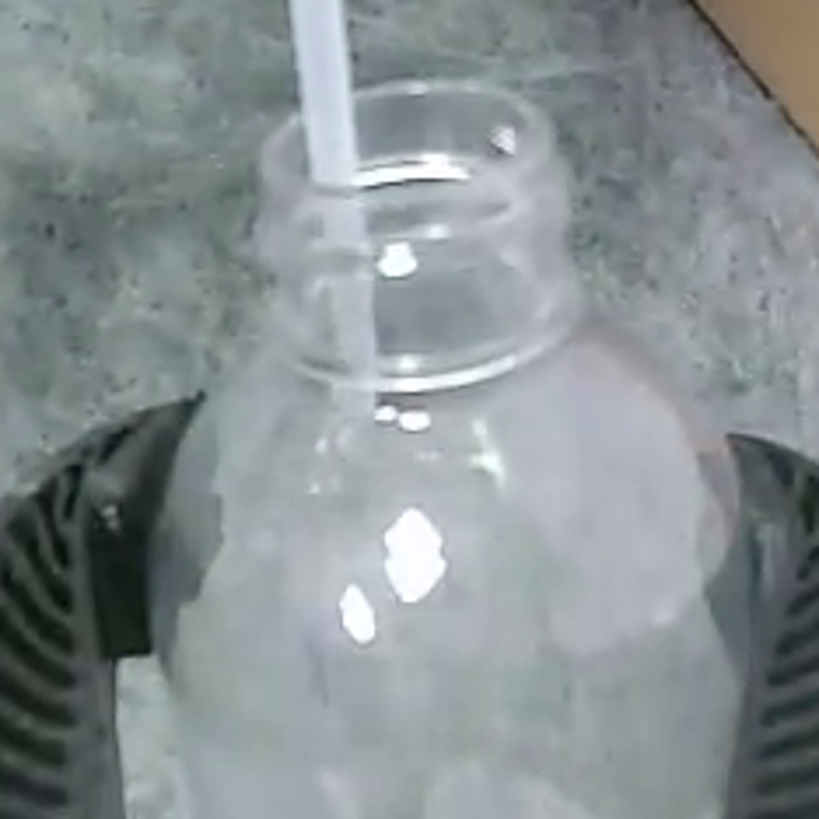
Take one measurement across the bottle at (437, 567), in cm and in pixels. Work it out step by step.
Real size ~ 4.5 cm
Endpoints: (155, 567), (750, 567)
Size in the image = 750 - 155 = 595 px
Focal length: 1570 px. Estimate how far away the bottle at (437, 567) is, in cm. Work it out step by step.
Depth = focal length * real size / size in the image = 1570 * 4.5 / 595 = 11.9 cm
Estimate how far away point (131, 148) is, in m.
0.197
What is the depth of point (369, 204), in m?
0.115
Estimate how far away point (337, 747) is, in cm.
11.3
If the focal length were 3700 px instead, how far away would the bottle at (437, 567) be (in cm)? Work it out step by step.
Depth = focal length * real size / size in the image = 3700 * 4.5 / 595 = 28.0 cm
